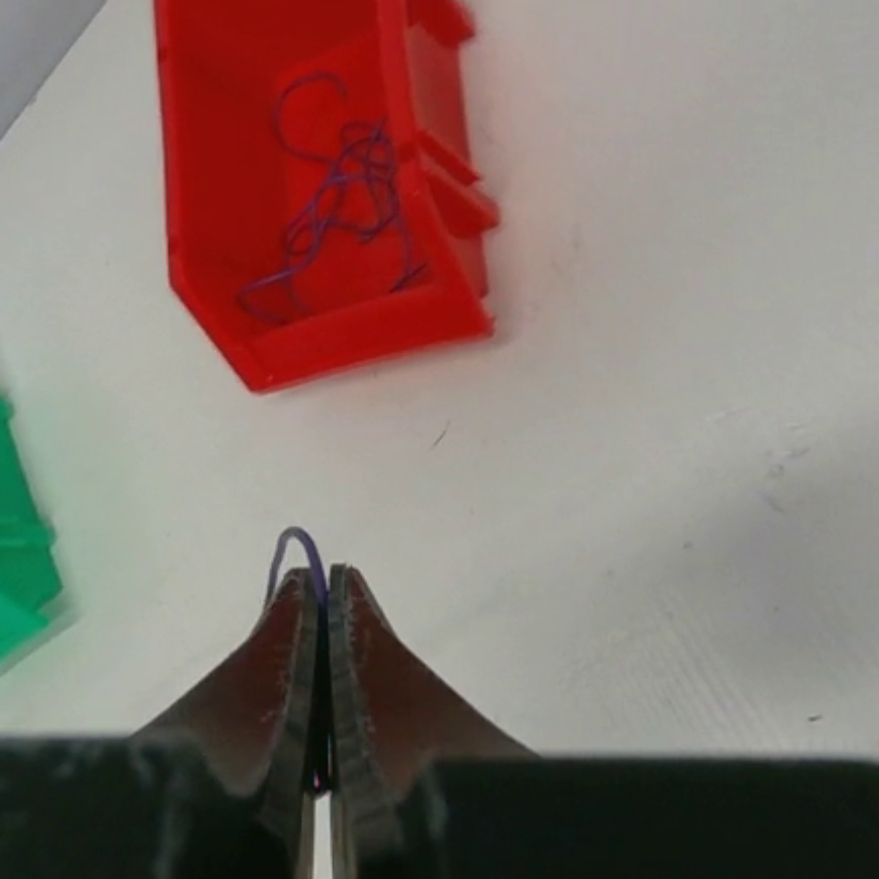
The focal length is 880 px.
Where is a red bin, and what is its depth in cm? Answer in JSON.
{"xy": [310, 77], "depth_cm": 41.8}
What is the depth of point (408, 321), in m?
0.348
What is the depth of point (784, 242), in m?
0.311
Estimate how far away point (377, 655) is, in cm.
10.1
